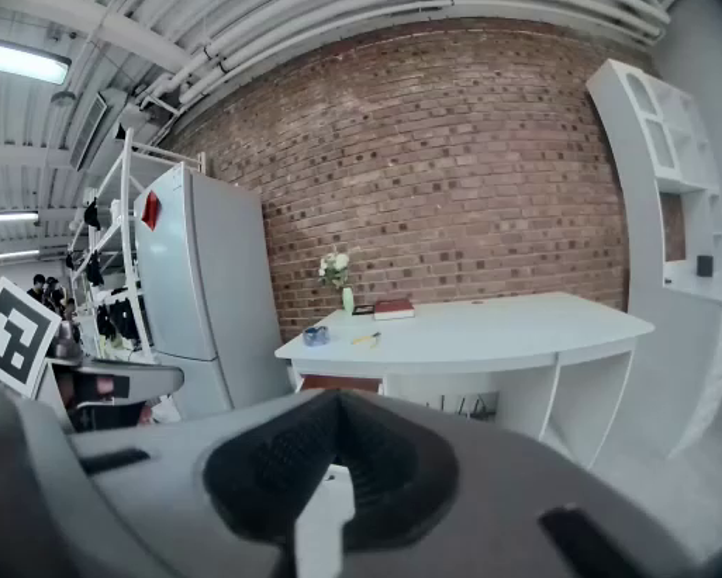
Which is closest to the camera between point (314, 267) and point (452, 387)? It looks like point (452, 387) is nearer.
What depth does the camera see point (204, 280) at? It's 73.1 centimetres away.
Which is farther from the spot the photo was taken from, point (390, 324) or point (362, 214)? Point (362, 214) sits farther back.
Tell me: point (201, 300) or point (178, 118), which is nearer the camera? The closer one is point (201, 300).
how far point (204, 280) from point (178, 118) The distance is about 178.3 centimetres.
